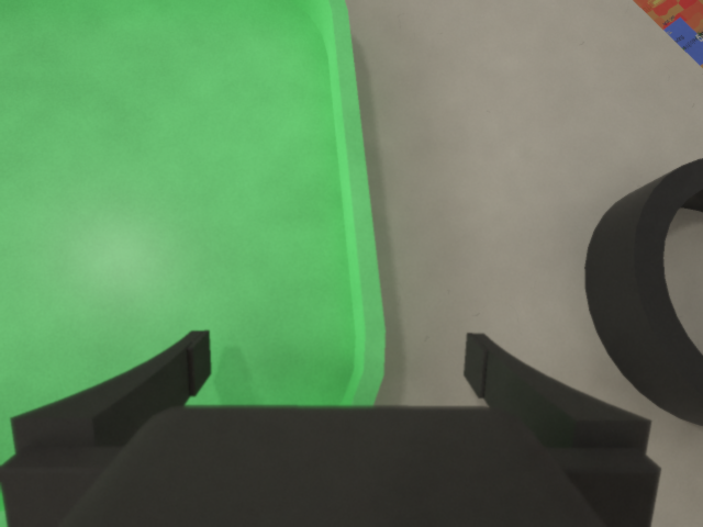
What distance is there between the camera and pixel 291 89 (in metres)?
0.157

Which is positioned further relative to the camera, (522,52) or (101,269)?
(522,52)

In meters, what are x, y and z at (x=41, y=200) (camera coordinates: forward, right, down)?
(0.135, -0.104, -0.021)

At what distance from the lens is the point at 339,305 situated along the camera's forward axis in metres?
0.138

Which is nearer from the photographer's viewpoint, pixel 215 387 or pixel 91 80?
pixel 215 387

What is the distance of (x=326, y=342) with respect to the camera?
0.442ft

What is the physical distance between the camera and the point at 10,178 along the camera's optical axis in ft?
0.444

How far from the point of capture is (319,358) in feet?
0.436

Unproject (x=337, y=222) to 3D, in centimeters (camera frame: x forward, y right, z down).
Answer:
(14.6, -0.5, -1.5)

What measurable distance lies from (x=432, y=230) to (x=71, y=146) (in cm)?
13.2

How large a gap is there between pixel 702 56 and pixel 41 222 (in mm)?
1487

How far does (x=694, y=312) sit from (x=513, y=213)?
8.1cm

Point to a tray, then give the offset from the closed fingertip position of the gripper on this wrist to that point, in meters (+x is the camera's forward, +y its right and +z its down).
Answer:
(185,201), offset (0.021, -0.054, -0.048)

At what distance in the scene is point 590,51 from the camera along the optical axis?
0.607ft

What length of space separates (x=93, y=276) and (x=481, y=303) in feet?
0.436

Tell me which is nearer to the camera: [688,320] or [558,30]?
[688,320]

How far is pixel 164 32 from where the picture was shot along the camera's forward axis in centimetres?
15.6

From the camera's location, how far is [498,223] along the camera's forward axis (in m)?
0.157
